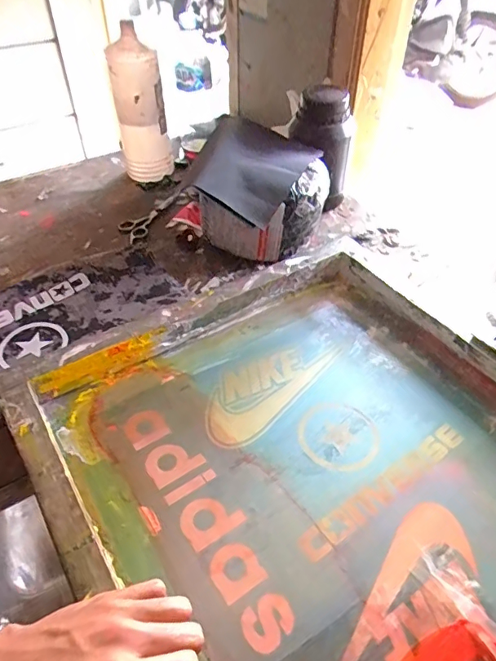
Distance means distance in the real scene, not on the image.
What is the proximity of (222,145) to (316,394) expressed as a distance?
34.3cm

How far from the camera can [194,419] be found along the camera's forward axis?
48.2cm

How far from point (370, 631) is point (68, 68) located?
1.795m

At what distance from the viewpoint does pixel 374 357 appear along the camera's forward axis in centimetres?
54.5

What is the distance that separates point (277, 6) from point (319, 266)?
1.596 ft

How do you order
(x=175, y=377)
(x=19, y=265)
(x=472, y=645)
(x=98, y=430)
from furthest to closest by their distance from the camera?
(x=19, y=265)
(x=175, y=377)
(x=98, y=430)
(x=472, y=645)

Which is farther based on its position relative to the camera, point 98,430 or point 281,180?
point 281,180

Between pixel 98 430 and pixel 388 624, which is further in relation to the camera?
pixel 98 430

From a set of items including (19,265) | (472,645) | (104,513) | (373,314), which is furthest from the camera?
(19,265)

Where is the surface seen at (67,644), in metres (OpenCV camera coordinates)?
(-0.103, 0.178, 0.272)

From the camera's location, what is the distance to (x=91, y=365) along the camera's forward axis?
19.65 inches

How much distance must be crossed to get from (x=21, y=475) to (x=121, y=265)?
0.293 metres

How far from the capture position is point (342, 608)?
1.183 ft

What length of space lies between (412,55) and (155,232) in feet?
7.762

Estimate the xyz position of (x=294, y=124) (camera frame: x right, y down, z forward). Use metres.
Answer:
(0.071, -0.311, 0.722)

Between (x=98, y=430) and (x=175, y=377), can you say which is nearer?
(x=98, y=430)

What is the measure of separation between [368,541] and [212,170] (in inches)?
17.45

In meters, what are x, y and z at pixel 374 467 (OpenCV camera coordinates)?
(0.117, 0.127, 0.447)

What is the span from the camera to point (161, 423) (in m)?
0.477

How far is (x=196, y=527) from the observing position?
1.319ft

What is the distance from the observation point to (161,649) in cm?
27.9

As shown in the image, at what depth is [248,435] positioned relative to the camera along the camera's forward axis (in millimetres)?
469

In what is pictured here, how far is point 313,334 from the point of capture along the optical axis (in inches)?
22.57
